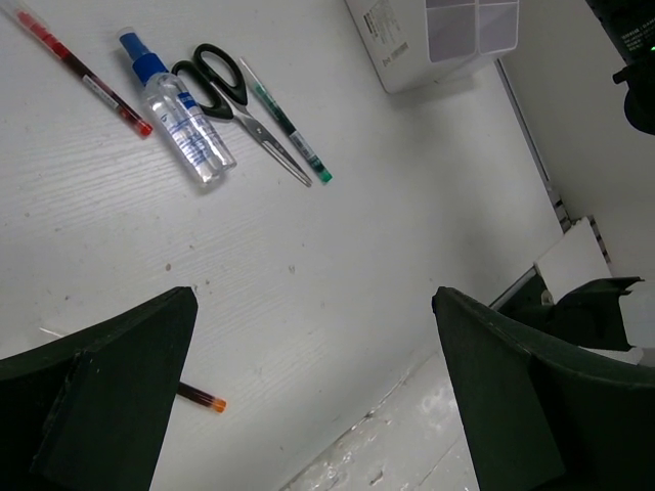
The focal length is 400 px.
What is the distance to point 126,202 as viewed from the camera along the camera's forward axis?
0.305m

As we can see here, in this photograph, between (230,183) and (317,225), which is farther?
(317,225)

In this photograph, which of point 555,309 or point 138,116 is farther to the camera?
point 555,309

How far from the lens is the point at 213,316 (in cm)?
32.6

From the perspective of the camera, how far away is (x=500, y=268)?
53.7cm

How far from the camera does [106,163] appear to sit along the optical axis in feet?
0.989

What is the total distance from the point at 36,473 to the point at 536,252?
63.3 cm

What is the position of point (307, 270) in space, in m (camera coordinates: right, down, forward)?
(-0.022, 0.018, 0.379)

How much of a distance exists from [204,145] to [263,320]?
154 millimetres

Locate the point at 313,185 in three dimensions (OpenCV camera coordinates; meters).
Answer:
(-0.017, -0.065, 0.398)

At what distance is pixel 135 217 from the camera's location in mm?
306

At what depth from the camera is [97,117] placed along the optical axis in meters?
0.303

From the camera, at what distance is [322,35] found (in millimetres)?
437

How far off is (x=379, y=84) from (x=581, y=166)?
40.4 cm

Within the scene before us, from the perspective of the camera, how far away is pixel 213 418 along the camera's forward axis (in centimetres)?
31.3

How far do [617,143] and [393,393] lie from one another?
1.728ft

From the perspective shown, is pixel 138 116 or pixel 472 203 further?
pixel 472 203
